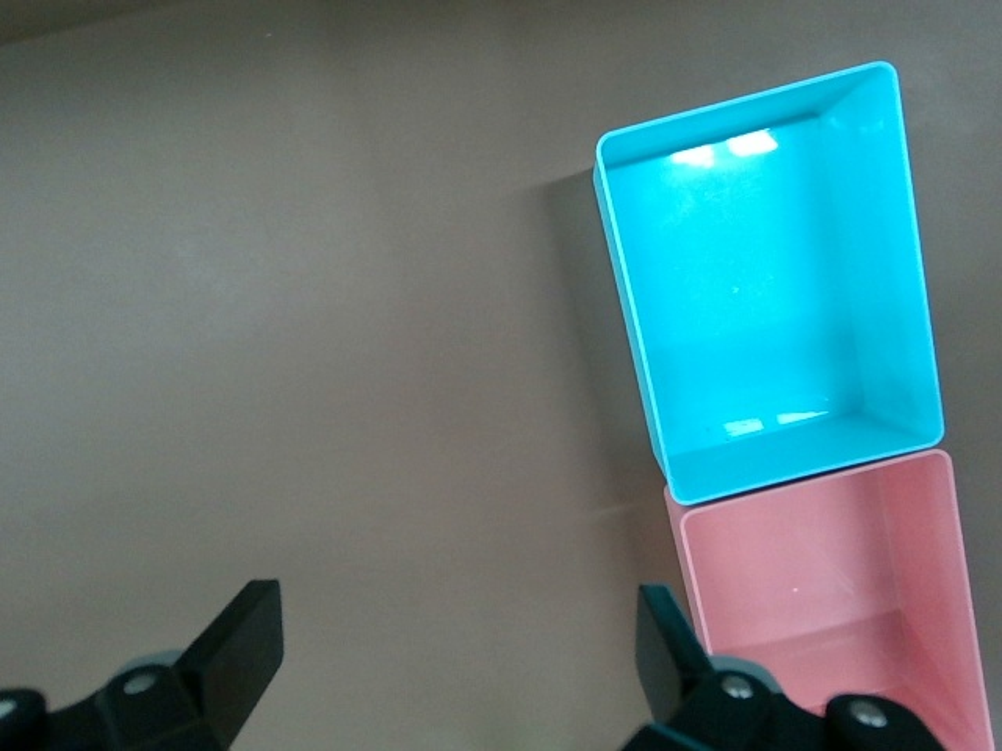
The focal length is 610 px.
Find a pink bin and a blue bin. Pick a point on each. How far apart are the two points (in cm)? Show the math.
Pink bin: pixel (825, 579), depth ≈ 64.3 cm
Blue bin: pixel (760, 222), depth ≈ 58.3 cm
Gap in the image plane ≈ 37.9 cm
Depth gap = 64.3 − 58.3 = 6.0 cm
Straight-line distance = √(gap in the image plane² + depth gap²) = √(37.9² + 6.0²) = 38.4 cm
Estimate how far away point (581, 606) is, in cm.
65.1
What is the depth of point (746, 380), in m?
0.61
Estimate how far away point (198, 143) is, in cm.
57.4
